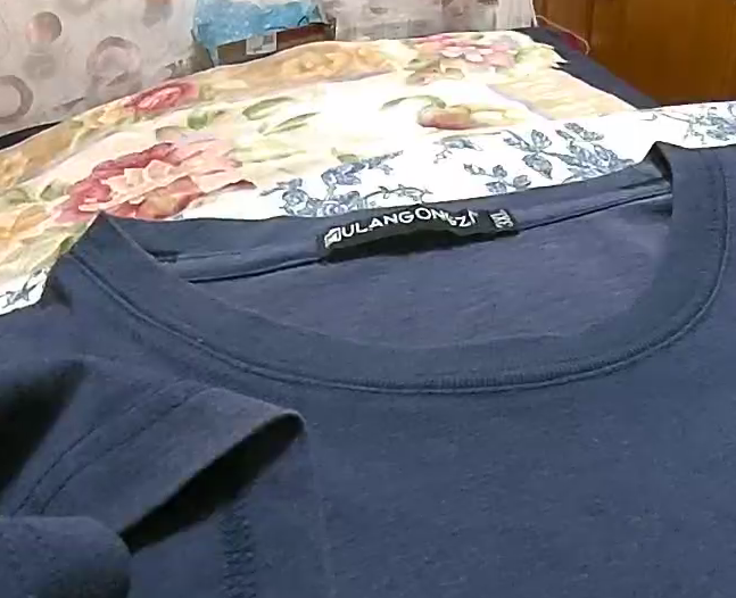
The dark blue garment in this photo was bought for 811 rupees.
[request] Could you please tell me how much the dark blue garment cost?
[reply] 811 rupees
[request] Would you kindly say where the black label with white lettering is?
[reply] Inside the neckline of the dark blue garment
[request] distance between the T-shirt near x=679, y=461 and the bed near x=339, y=108? No need to be exact.
[reply] 40 inches
[request] how much behind the T-shirt near x=679, y=461 is the bed near x=339, y=108
No need to be exact.
[reply] 37 inches
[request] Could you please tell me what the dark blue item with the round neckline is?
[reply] It is a dark blue T-shirt.
[request] What distance is the point at x=170, y=413 from the camera at? No need to be exact.
[reply] 6 inches
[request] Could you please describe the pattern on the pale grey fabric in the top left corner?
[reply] Circles and rings
